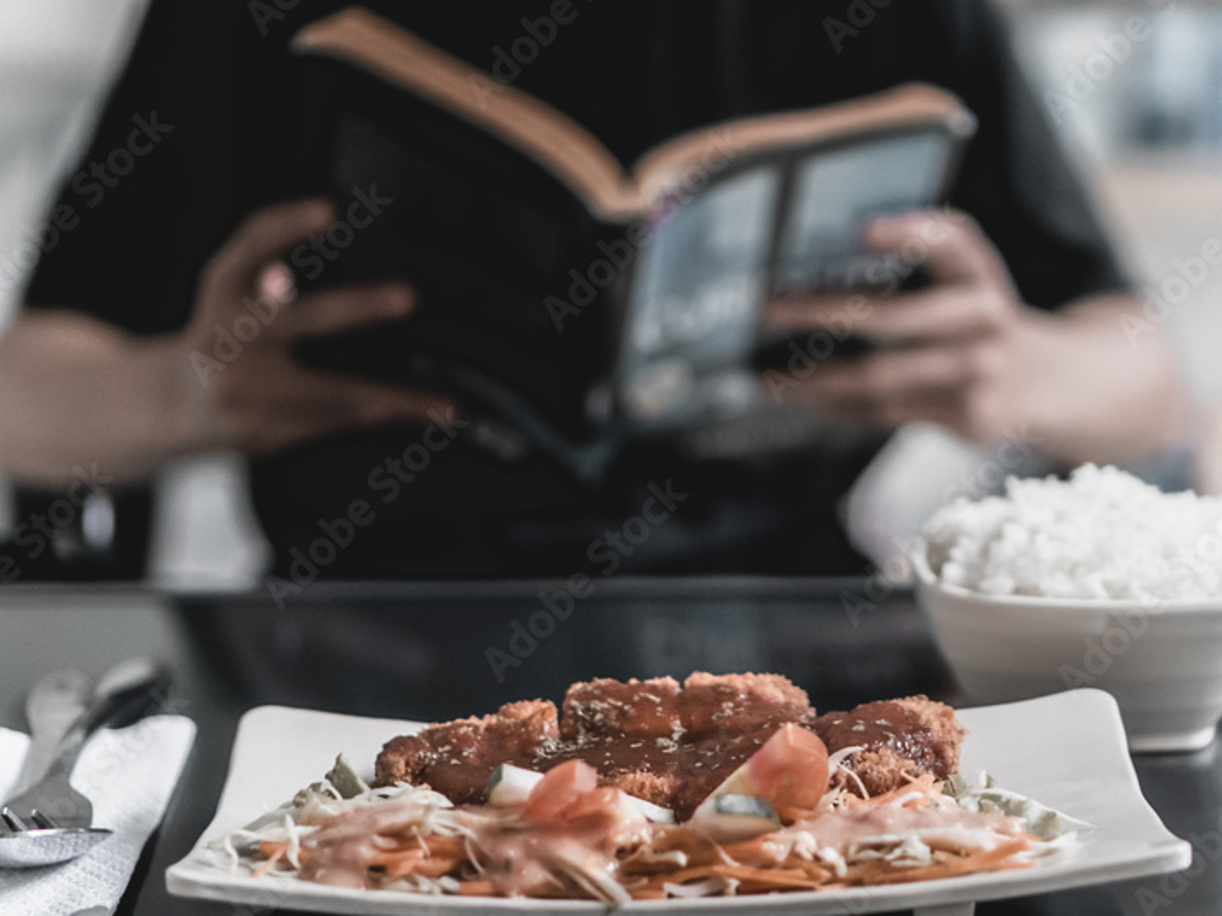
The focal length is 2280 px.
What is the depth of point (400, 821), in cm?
60.4
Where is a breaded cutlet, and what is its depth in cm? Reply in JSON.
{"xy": [671, 740], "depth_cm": 68.2}
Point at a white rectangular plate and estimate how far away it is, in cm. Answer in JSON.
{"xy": [998, 745], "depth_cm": 68.1}
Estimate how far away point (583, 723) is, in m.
0.691
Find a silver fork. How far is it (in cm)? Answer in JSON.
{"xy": [56, 787], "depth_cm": 67.4}
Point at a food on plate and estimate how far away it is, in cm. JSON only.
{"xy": [657, 797], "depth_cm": 63.4}
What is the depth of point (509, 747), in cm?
66.5
